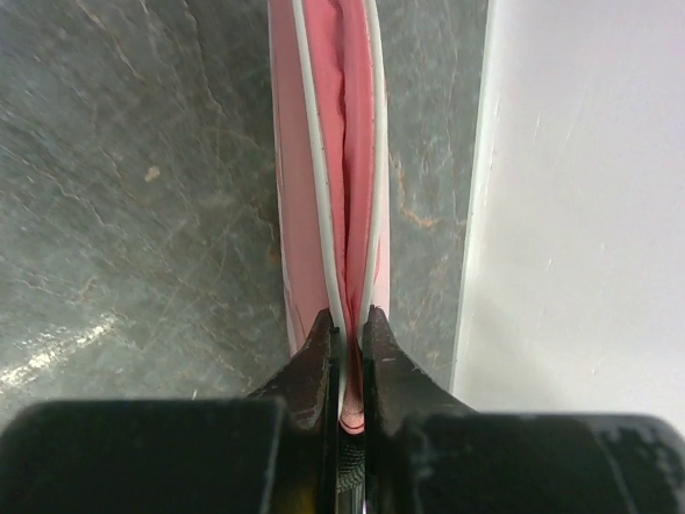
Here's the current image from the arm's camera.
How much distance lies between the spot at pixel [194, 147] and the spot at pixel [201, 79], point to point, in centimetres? 4.1
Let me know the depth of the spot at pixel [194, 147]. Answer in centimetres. 29.0
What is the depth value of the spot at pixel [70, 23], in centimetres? 22.0
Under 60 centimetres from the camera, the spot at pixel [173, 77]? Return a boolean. true
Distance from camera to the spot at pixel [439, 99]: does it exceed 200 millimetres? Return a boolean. true
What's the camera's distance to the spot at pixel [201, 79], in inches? 10.7
